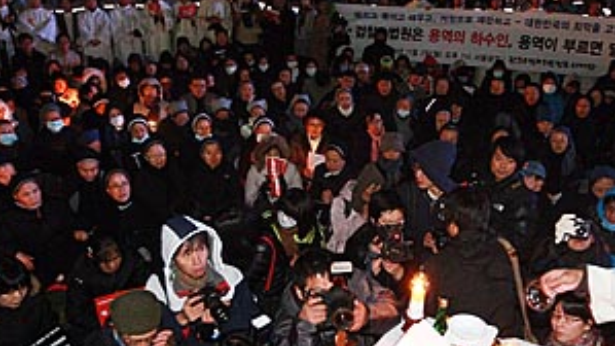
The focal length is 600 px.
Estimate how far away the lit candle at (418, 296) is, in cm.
274.1
